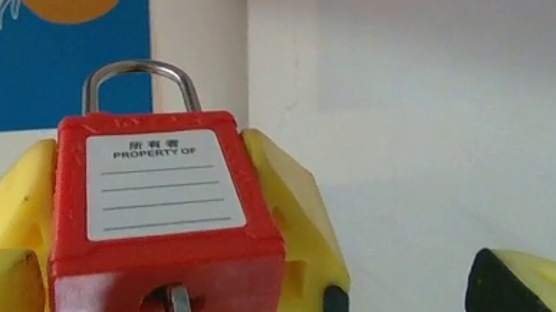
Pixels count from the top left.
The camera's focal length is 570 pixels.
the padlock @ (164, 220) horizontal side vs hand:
Left.
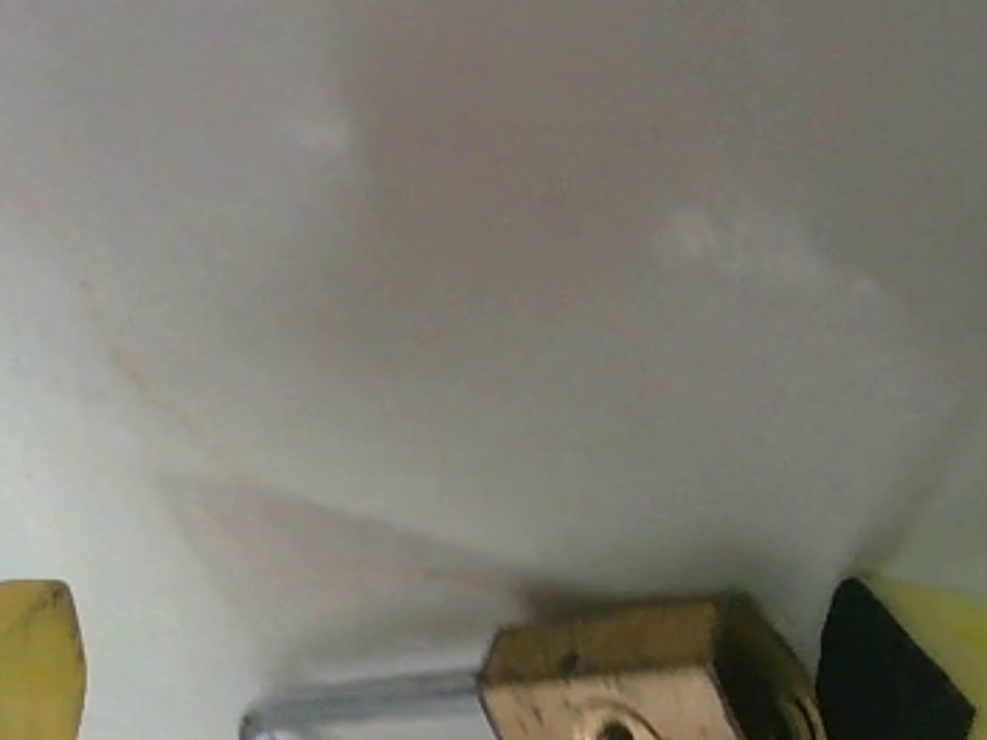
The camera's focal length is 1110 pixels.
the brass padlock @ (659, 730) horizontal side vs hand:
Right.
